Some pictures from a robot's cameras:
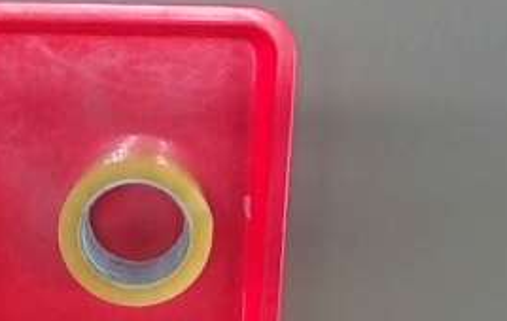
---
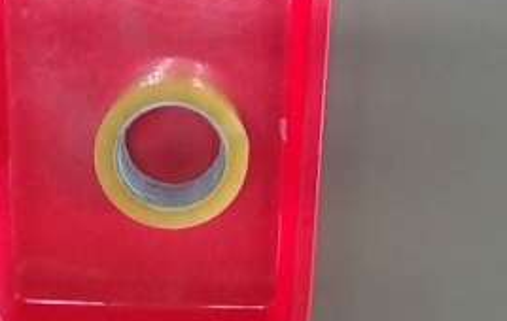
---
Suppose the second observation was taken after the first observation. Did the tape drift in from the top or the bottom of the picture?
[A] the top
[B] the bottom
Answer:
B
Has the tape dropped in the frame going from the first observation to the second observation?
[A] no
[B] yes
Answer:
A
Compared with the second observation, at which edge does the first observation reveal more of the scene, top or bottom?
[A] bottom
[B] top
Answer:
B
